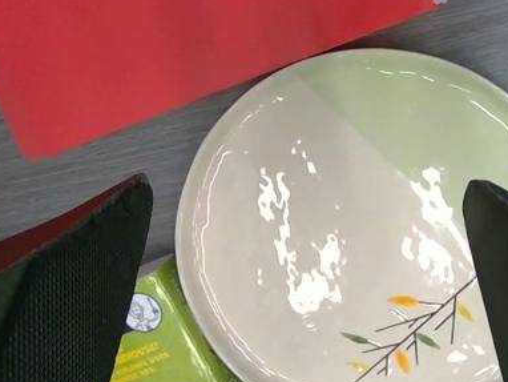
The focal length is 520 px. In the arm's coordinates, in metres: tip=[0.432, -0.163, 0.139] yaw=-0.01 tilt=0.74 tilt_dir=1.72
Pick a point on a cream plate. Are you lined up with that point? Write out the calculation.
Cream plate: pixel (350, 149)
Spot straight below the gripper: (347, 128)
Error right in the image ≈ 0.001 m
Error up in the image ≈ -0.011 m
Image right, in the arm's axes = (cos(yaw), sin(yaw)) = (cos(-0.01), sin(-0.01)) = (1.000, -0.010)
Image up, in the arm's axes = (-sin(yaw), cos(yaw)) = (0.010, 1.000)
Move = error right · image right + error up · image up = 0.001 · (1.000, -0.010) + (-0.011) · (0.010, 1.000) = (0.001, -0.011) m
Target = tip + move = (0.432, -0.163) + (0.001, -0.011) = (0.433, -0.174) m
Distance to move = √(0.001² + (-0.011)²) = 0.011 m
Lined up (within 0.02 m)? 0.011 < 0.02, so yes
